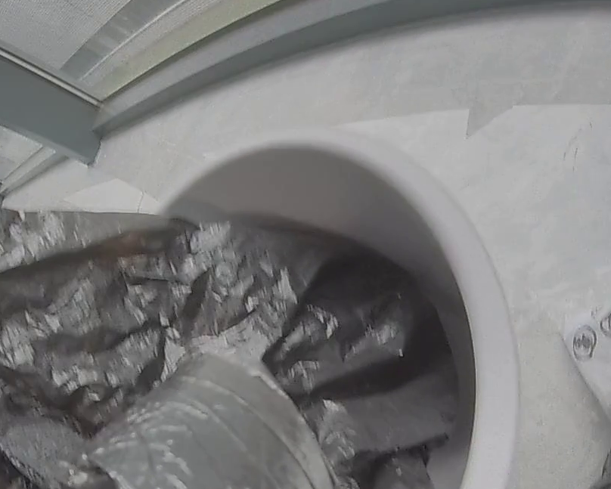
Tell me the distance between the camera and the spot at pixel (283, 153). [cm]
Around 17.1 cm.

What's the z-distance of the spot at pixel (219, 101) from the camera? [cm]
Roughly 70.4 cm from the viewpoint.

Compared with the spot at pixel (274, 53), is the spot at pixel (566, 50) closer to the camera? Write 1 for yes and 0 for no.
1

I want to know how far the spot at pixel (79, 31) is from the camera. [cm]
Roughly 75.4 cm from the viewpoint.

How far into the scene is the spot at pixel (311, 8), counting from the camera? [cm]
56.8 cm, roughly.

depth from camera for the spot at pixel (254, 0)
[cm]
It's roughly 63.0 cm from the lens.

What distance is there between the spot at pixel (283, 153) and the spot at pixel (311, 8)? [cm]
Straight line: 50.8 cm.

